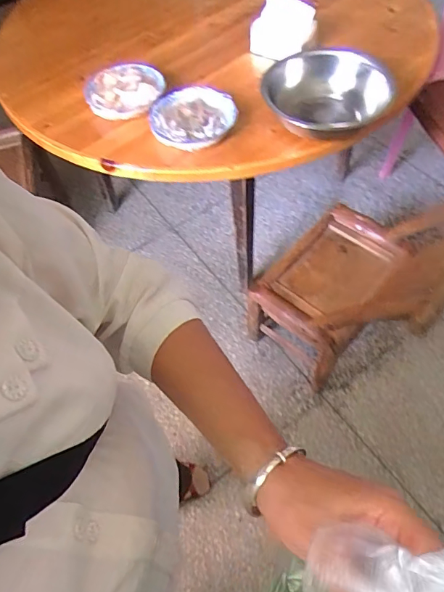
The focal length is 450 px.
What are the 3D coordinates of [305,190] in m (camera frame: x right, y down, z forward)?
(0.329, -0.415, 1.766)

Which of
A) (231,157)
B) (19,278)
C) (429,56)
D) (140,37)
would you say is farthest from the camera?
(140,37)

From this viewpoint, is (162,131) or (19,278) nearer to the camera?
(19,278)

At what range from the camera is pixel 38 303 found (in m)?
0.258

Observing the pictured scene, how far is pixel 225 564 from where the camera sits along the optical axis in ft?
3.626

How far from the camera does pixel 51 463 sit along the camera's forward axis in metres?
0.257

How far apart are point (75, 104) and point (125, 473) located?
99.4cm

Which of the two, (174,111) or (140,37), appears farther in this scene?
(140,37)

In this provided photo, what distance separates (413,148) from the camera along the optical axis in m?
1.743

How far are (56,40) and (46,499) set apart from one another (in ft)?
4.507

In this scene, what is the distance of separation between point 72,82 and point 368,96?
2.364 feet

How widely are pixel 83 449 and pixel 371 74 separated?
0.985 m

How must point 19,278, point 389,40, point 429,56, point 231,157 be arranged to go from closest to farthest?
1. point 19,278
2. point 231,157
3. point 429,56
4. point 389,40

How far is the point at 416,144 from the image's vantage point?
1.722m

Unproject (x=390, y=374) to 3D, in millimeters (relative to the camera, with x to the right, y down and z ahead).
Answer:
(495, 231, 1318)

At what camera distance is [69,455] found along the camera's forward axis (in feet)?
0.888

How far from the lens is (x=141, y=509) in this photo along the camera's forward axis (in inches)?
12.94

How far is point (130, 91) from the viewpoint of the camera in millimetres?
1017

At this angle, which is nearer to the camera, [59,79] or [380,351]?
[59,79]

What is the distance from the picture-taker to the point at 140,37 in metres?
1.277

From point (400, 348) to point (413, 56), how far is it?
0.786 meters

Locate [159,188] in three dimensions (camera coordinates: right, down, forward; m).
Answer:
(-0.241, -0.416, 1.750)

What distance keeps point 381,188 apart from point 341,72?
811 millimetres
